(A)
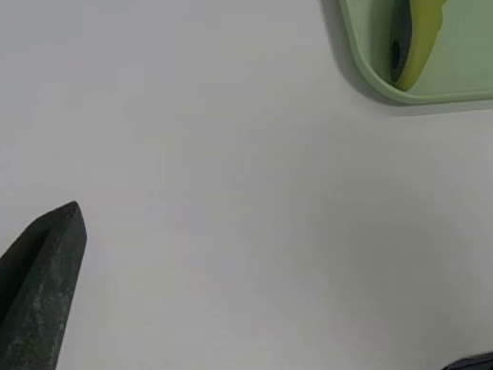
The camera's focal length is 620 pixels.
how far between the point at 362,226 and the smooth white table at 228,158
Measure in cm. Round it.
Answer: 8
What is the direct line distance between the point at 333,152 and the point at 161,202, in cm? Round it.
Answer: 10
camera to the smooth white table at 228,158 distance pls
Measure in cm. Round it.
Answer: 32
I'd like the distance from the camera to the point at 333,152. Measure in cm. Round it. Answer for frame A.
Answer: 34
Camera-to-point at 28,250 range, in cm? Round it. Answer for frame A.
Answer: 11
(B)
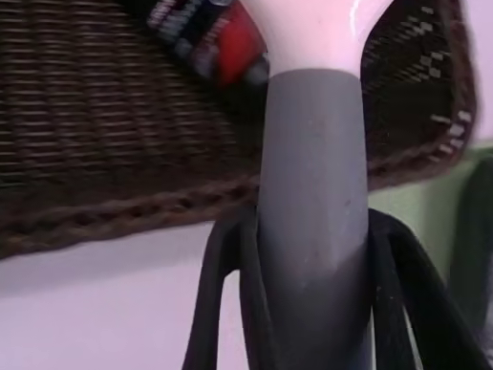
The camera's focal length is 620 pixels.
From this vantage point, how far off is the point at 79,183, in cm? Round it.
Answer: 32
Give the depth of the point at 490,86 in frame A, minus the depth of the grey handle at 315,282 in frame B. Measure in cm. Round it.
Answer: 26
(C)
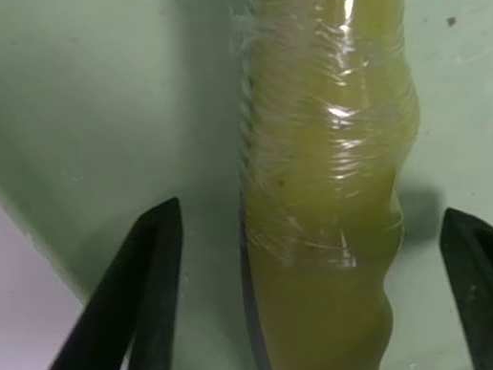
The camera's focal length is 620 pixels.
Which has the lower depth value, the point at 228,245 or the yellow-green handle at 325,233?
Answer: yellow-green handle at 325,233
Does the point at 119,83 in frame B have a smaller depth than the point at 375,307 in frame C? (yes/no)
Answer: no
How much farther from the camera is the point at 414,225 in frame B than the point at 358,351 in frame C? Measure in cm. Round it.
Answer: 26
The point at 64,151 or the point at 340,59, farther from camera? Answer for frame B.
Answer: point at 64,151
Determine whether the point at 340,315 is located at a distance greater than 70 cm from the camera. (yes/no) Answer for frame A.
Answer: no
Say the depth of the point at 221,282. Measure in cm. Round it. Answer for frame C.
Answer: 14
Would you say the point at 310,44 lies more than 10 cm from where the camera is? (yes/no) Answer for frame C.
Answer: no
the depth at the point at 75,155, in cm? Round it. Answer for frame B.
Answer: 34
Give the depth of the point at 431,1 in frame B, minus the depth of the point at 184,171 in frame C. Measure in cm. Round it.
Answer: 18
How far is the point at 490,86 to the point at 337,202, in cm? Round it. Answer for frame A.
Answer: 13
